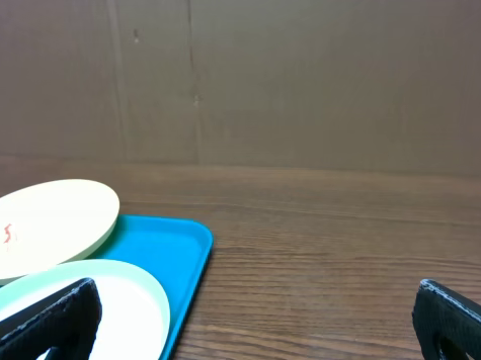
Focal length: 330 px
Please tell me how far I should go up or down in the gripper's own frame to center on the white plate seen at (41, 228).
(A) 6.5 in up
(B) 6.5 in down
(B)
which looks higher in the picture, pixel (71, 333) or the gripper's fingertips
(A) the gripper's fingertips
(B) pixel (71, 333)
(A)
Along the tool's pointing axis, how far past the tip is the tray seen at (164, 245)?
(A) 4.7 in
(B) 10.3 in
(B)
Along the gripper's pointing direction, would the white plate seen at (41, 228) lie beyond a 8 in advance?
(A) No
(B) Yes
(B)
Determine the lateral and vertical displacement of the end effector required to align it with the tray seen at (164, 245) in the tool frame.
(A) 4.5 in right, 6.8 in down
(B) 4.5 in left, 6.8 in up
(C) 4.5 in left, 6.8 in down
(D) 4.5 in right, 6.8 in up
(C)
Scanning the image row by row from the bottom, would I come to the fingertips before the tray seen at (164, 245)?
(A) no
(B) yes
(B)
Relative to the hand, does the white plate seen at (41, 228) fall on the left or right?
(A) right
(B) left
(B)
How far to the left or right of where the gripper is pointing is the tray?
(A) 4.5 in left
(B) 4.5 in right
(A)
